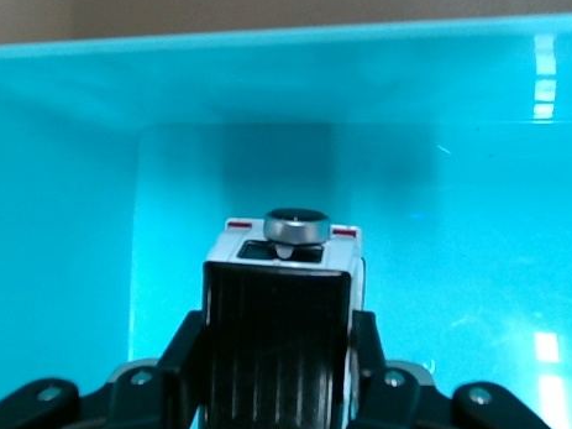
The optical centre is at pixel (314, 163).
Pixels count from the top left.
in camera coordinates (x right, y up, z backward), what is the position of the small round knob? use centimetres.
(-0.8, -2.0, -15.0)
